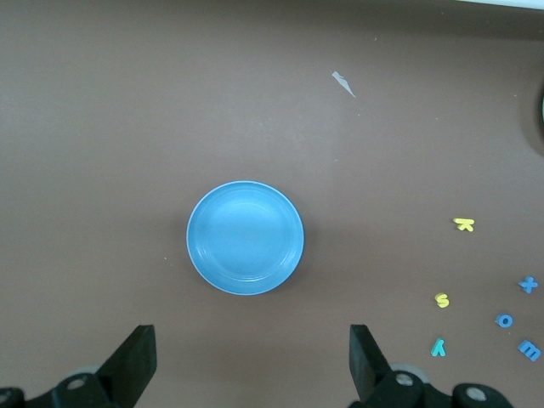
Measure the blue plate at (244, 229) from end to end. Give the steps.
True span ≈ 19.7 cm
Endpoints: (186, 238), (303, 238)
Span in pixels = 303 - 186 = 117 px
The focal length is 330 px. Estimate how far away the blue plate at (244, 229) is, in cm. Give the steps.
Depth = focal length × true span / span in pixels = 330 × 19.7 / 117 = 55.6 cm
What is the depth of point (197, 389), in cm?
61.3
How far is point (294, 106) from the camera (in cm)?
55.4
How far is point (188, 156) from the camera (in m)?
0.563
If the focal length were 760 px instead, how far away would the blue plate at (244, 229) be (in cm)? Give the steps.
Depth = focal length × true span / span in pixels = 760 × 19.7 / 117 = 128.0 cm
